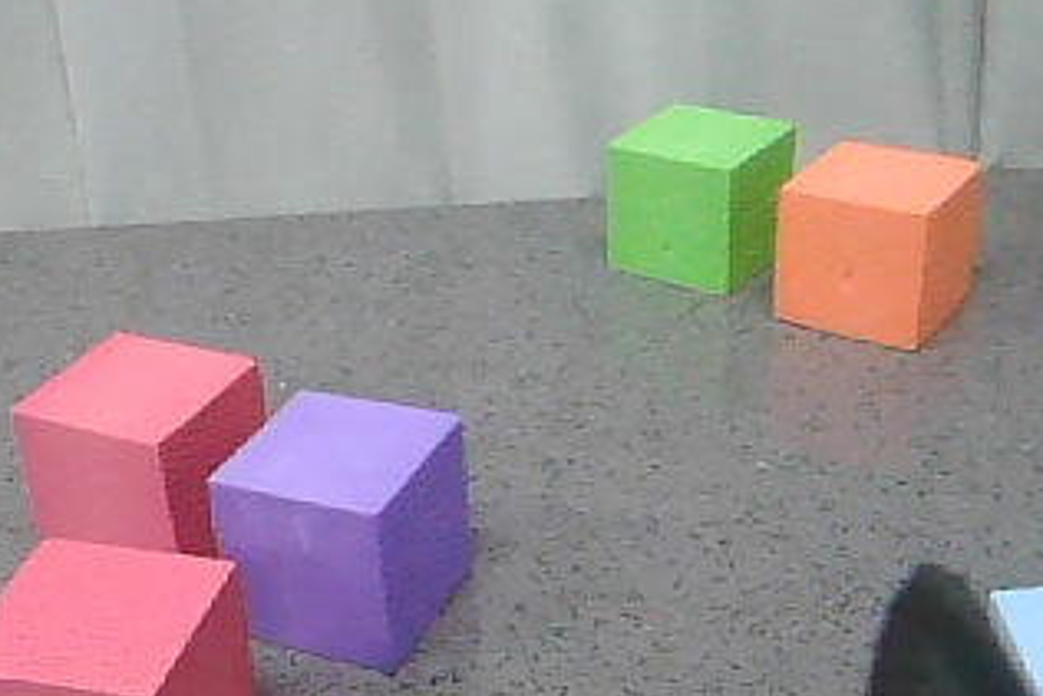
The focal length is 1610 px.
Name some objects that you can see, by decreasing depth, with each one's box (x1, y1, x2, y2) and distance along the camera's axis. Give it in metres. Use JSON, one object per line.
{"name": "green cube", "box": [607, 106, 795, 294], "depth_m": 0.689}
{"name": "orange cube", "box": [776, 142, 984, 350], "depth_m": 0.634}
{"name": "pinkish red cube", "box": [13, 333, 267, 554], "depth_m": 0.520}
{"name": "purple cube", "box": [211, 393, 475, 673], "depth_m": 0.477}

